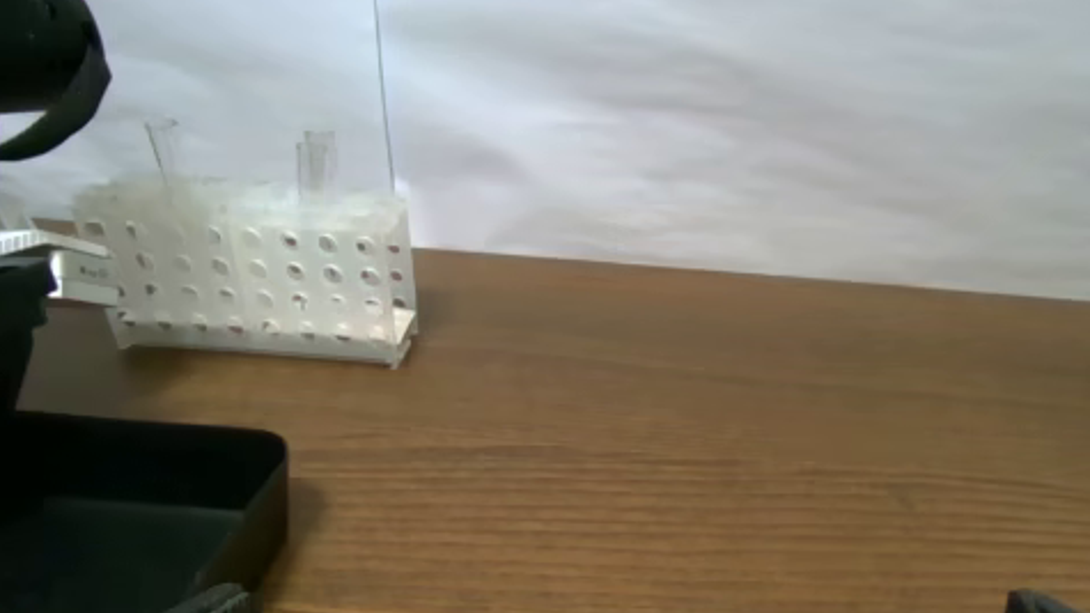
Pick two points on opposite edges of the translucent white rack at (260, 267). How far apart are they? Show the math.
Actual span ~ 19.1 cm
Edges: (79, 231), (408, 257)
Span in the image = sqrt((408 - 79)**2 + (257 - 231)**2) = 330 px
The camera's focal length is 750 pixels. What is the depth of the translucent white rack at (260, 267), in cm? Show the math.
Distance = focal length * actual span / span in the image = 750 * 19.1 / 330 = 43.4 cm
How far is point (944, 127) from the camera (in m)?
0.563
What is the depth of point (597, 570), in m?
0.338
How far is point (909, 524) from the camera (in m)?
0.378
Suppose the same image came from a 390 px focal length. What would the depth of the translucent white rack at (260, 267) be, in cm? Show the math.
Distance = focal length * actual span / span in the image = 390 * 19.1 / 330 = 22.6 cm
